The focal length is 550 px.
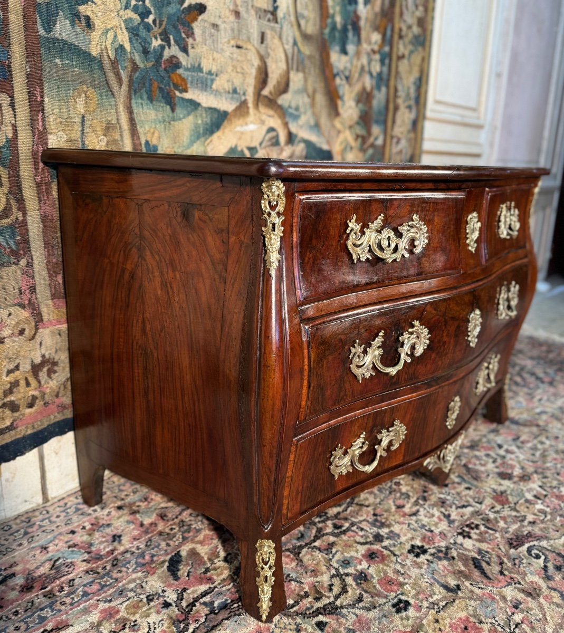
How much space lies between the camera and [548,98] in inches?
168

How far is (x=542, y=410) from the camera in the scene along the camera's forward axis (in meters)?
2.33

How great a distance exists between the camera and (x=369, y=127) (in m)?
2.50

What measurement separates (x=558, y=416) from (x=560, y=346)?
1.02m

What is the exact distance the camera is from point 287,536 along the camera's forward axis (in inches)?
57.4

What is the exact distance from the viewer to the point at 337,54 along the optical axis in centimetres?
224

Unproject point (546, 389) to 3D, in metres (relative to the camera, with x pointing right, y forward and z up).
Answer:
(1.22, 2.55, -0.34)

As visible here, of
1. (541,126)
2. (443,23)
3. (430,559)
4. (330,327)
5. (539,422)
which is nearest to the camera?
(330,327)

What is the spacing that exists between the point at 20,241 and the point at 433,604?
131 centimetres

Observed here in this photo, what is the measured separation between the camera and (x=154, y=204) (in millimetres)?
1179

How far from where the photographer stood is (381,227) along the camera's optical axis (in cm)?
122

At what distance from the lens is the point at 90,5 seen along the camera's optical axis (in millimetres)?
1393

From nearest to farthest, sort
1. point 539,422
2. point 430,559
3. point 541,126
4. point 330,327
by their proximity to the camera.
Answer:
point 330,327 < point 430,559 < point 539,422 < point 541,126

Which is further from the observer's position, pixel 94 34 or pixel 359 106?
pixel 359 106

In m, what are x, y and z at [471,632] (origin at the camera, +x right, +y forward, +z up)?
(0.41, 1.18, -0.67)

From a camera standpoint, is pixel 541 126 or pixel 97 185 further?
pixel 541 126

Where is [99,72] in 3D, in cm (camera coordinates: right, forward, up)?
(-48, 145, 64)

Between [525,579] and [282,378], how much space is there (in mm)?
846

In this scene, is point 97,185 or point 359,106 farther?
point 359,106

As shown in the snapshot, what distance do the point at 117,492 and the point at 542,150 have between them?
13.6 ft

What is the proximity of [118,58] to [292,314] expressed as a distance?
3.05 ft

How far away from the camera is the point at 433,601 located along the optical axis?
1.26 metres

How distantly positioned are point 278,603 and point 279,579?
0.05m
